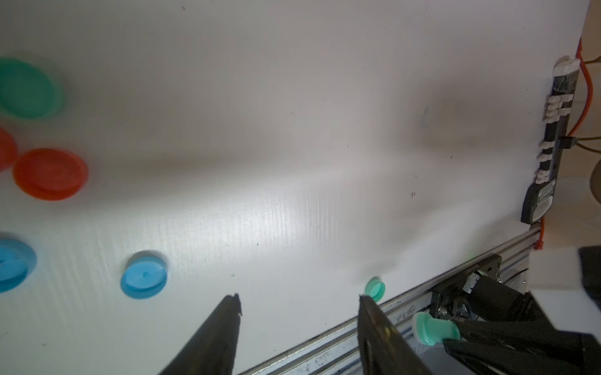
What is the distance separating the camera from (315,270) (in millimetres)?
217

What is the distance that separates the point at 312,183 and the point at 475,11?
0.878 ft

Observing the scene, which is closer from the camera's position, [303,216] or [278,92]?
[278,92]

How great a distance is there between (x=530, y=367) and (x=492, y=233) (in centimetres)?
29.8

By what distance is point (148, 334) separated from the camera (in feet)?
0.514

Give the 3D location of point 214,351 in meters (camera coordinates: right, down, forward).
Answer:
(-0.028, 0.050, 0.069)

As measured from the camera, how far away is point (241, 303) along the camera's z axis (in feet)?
0.613

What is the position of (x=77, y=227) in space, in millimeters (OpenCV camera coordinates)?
(-133, 23, 125)

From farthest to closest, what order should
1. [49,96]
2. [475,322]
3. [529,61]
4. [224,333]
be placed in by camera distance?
[529,61] > [475,322] > [49,96] > [224,333]

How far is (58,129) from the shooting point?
0.113m

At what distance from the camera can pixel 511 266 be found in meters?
0.459

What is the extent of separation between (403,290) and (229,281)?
0.244 meters

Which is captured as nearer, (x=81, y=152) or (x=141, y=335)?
(x=81, y=152)

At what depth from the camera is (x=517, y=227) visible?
433 mm

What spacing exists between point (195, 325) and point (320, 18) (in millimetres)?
248

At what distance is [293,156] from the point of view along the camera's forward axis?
0.180m

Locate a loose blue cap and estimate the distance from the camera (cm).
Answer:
(144, 274), 14.5 cm

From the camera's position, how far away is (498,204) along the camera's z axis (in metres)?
0.374
